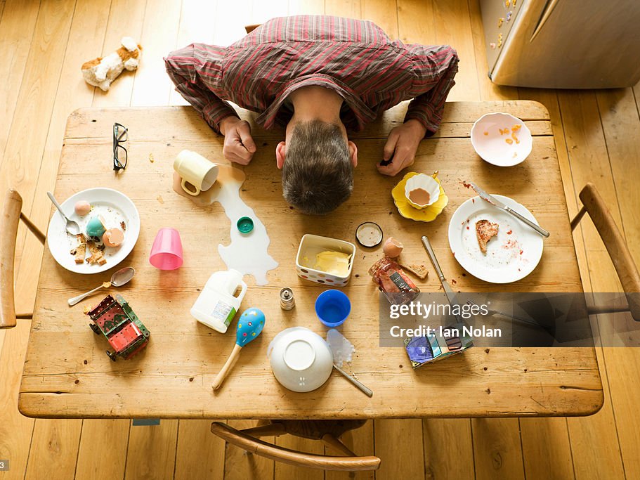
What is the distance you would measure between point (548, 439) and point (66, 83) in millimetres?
2690

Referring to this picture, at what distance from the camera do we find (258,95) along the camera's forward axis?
1.33 metres

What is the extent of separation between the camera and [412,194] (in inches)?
51.7

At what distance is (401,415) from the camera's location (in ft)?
3.65

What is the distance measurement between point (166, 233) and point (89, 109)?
536mm

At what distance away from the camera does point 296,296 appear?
122 centimetres

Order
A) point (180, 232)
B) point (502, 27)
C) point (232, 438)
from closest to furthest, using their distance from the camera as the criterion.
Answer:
1. point (232, 438)
2. point (180, 232)
3. point (502, 27)

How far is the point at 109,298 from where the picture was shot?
1178mm

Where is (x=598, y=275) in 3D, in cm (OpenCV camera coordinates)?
(120, 15, 203)

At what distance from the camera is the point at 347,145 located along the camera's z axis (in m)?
1.24

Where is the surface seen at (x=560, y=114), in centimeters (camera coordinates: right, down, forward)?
(117, -61, 229)

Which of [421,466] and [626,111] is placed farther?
[626,111]

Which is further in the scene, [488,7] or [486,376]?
[488,7]

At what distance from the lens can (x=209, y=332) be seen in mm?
1184

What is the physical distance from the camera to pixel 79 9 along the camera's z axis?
2.46 metres

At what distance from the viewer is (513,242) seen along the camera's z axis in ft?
4.20

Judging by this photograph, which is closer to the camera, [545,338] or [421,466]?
[545,338]

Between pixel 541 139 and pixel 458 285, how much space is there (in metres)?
0.54

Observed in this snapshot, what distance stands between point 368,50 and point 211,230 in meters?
0.67

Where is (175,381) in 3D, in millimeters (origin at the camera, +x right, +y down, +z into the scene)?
(-355, 346, 1131)

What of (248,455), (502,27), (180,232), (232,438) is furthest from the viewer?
(502,27)

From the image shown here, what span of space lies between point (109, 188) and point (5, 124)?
135 cm

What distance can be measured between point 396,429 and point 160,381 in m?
1.02
